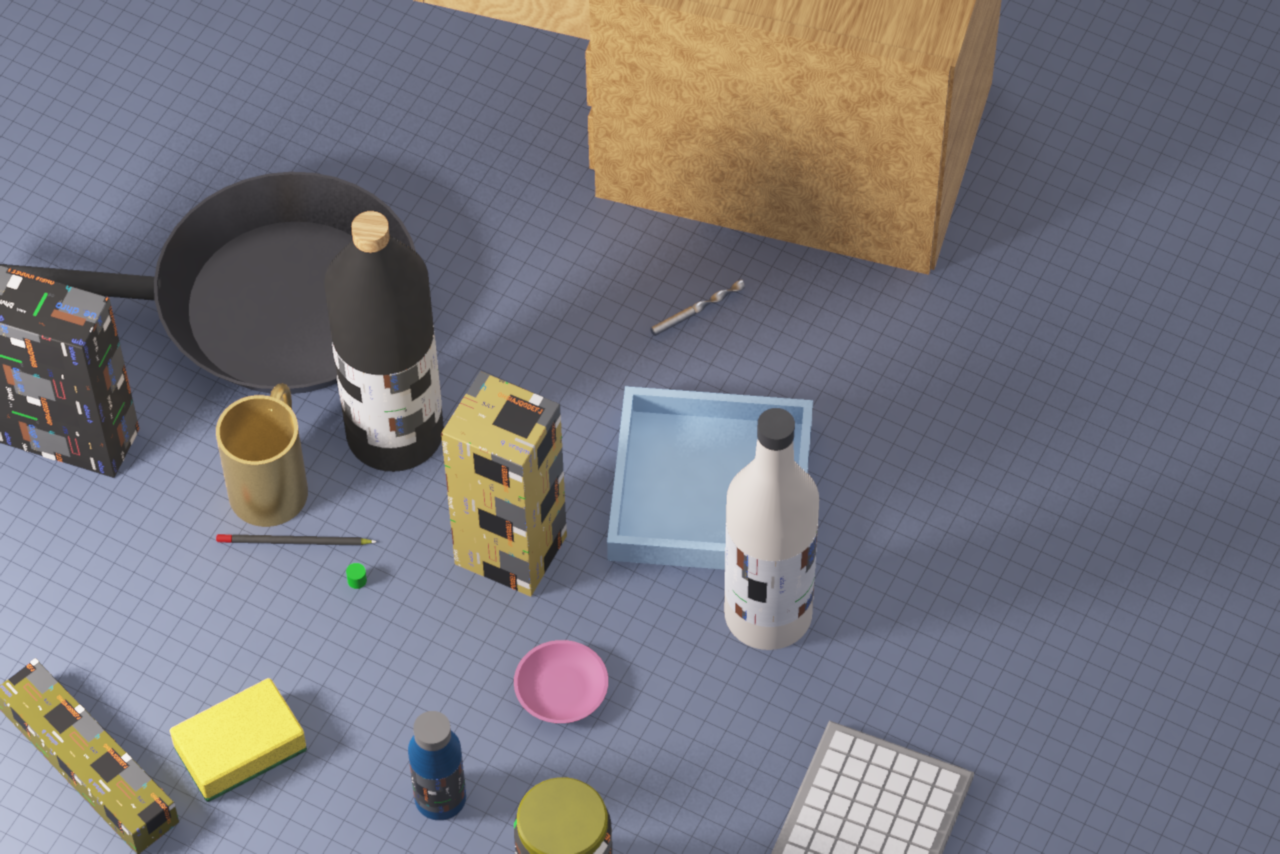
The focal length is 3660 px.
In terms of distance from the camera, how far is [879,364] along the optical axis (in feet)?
10.84

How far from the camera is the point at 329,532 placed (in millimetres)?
3214

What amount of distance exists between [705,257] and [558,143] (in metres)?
0.19

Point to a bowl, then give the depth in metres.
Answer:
(561, 681), 3.126 metres

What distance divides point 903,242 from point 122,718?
0.82 metres

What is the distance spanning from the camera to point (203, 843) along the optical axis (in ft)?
10.01

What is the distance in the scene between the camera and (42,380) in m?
3.14

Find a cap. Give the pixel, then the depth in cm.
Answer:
(356, 575), 317.0 cm

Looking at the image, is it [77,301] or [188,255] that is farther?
[188,255]

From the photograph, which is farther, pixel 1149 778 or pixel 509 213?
pixel 509 213

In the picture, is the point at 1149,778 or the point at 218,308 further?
the point at 218,308

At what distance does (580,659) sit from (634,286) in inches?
15.61

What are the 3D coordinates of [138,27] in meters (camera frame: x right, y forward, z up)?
(-0.483, 3.522, 0.384)

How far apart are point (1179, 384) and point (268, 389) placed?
2.677 feet

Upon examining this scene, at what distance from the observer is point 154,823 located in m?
3.03

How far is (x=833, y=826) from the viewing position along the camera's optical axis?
3035 mm

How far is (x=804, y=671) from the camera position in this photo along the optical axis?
3.13 metres

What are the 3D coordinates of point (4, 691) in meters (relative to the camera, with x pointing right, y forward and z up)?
(-0.536, 3.087, -0.223)

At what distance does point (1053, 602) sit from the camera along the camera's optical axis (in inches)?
124.75
